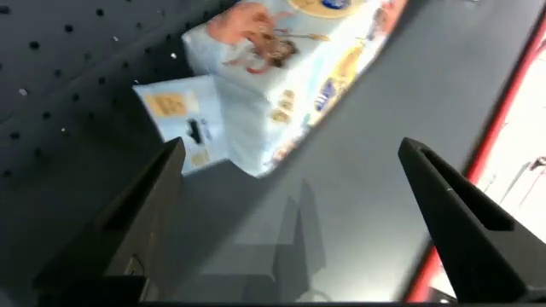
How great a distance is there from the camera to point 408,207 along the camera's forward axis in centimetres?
23.1

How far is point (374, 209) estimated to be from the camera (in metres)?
0.231

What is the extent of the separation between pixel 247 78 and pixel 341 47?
85 mm

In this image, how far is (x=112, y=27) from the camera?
22.1cm

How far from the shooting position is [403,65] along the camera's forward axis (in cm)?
32.2

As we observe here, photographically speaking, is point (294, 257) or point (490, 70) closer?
point (294, 257)

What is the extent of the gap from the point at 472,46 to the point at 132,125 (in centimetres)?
39.6

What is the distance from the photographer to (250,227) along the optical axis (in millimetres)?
227

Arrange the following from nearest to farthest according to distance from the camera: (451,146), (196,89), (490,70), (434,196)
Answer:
(434,196), (196,89), (451,146), (490,70)

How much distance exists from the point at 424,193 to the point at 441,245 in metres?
0.020

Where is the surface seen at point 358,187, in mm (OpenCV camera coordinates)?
(74, 26, 243)

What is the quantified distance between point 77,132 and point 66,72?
55 mm

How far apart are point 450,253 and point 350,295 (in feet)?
0.415

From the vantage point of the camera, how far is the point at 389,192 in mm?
239

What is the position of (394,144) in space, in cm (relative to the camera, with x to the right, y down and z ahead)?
(11.5, -1.2, 26.4)

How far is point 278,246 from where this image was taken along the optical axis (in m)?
0.219

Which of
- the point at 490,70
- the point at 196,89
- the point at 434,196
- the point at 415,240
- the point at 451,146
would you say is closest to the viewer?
the point at 434,196

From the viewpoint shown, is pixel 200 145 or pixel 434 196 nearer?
pixel 434 196

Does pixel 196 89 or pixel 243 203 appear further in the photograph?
pixel 243 203

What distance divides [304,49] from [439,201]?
0.402 feet

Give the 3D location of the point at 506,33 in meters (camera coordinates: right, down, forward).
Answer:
(0.291, -0.154, 0.347)

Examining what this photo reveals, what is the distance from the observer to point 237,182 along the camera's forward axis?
0.248 metres

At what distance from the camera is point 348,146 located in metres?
0.265
